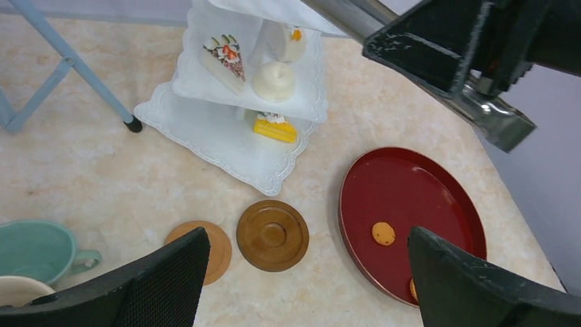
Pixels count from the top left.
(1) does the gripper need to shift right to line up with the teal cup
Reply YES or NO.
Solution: NO
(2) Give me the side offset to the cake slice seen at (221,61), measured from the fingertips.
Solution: Left by 0.108 meters
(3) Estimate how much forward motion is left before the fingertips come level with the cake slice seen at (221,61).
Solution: 0.316 meters
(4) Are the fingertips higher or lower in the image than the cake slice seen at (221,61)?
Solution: Lower
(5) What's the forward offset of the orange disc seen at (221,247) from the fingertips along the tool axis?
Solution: 0.166 meters
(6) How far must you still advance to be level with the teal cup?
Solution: 0.111 meters
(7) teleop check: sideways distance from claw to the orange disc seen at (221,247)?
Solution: Left by 0.120 meters
